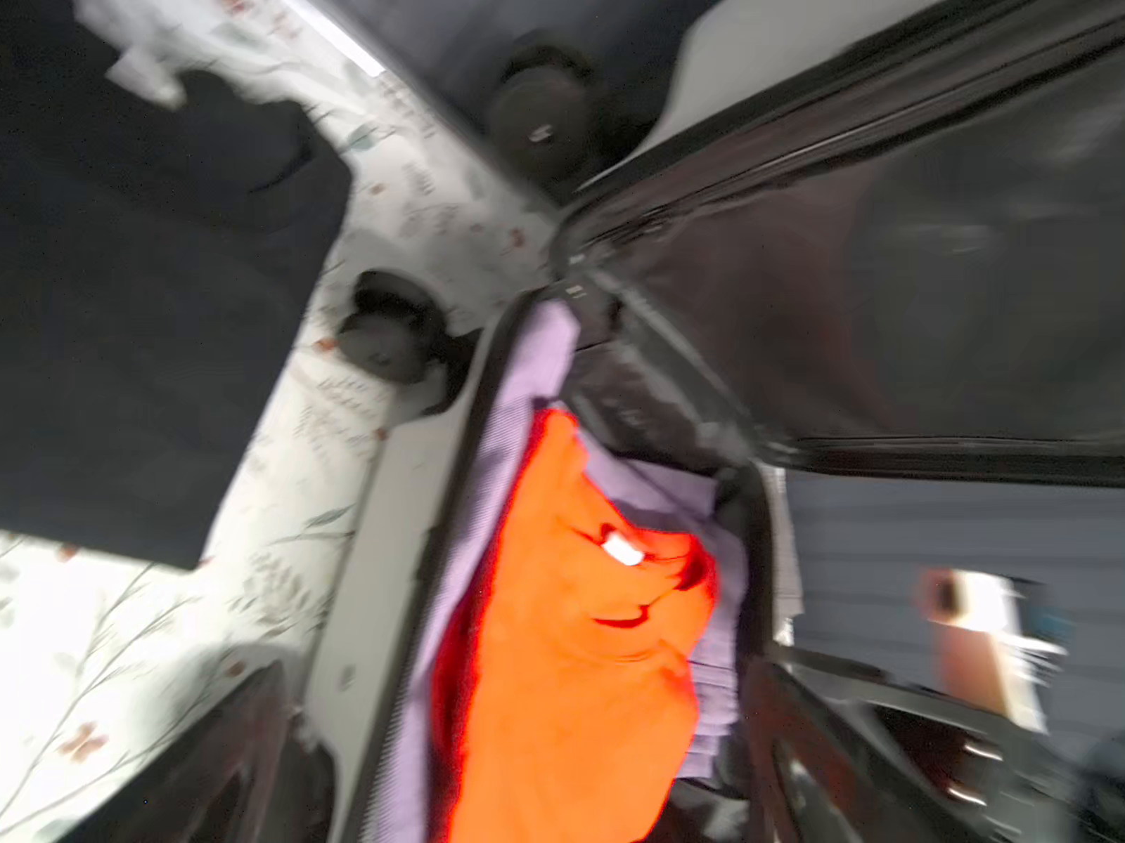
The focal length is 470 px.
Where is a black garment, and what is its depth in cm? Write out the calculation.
Location: (85, 244)
Edges: (13, 529), (111, 49)
Apparent size = sqrt((111 - 13)^2 + (529 - 49)^2) = 490 px
True size: about 19.9 cm
Distance from the camera = focal length * true size / apparent size = 470 * 19.9 / 490 = 19.1 cm
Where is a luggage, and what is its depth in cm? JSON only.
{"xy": [872, 282], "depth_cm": 24.3}
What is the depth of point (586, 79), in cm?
24.2
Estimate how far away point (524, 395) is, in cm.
24.8
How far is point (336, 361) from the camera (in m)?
0.296
